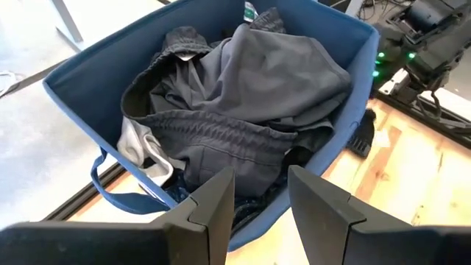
(1) how much left or right till im lined up with the bin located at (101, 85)
Round it. Answer in a sentence.
Solution: The sideways correction needed to align the end effector with the bin is 19 centimeters left.
(2) sideways move needed to align with the white garment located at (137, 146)? Round it. Answer in a sentence.
Solution: Taken left-right from the claw, the white garment is located 14 centimeters left.
(3) How far does the TCP still need to travel forward to reach the level of the bin? Round it. Answer in a sentence.
Solution: In the gripper's forward direction, the gap from the tips to the bin measures 23 centimeters.
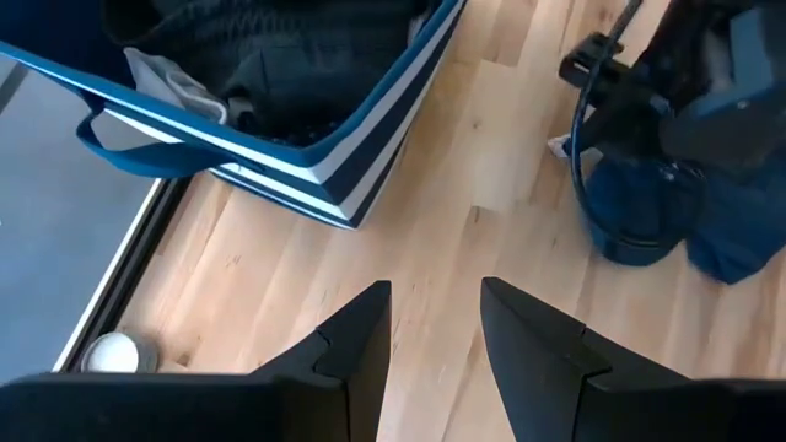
(4) how much left or right till im lined up with the dark garment located at (735, 238)
Round it. Answer in a sentence.
Solution: The sideways correction needed to align the end effector with the dark garment located at (735, 238) is 33 centimeters right.
(5) sideways move needed to align with the white garment located at (165, 84)? Round it. Answer in a sentence.
Solution: Taken left-right from the claw, the white garment located at (165, 84) is located 20 centimeters left.
(6) How far does the TCP still need to travel forward to reach the level of the white garment located at (165, 84)? Round it. Answer in a sentence.
Solution: In the gripper's forward direction, the gap from the tips to the white garment located at (165, 84) measures 25 centimeters.
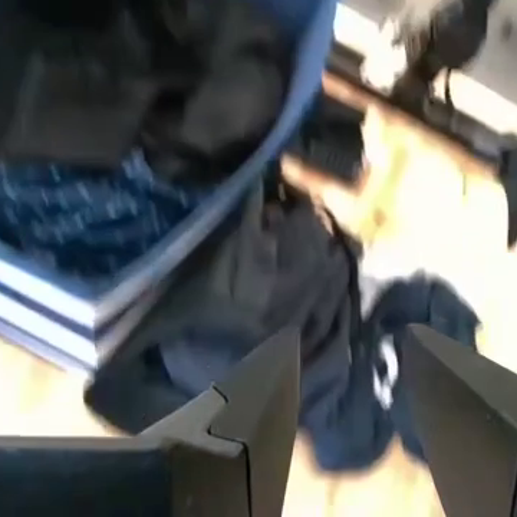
(7) how much left or right till im lined up with the navy dotted garment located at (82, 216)
Round it. Answer in a sentence.
Solution: The sideways correction needed to align the end effector with the navy dotted garment is 15 centimeters left.
(8) How far does the TCP still need to travel forward to reach the level of the navy dotted garment? Round it. Answer in a sentence.
Solution: In the gripper's forward direction, the gap from the tips to the navy dotted garment measures 19 centimeters.
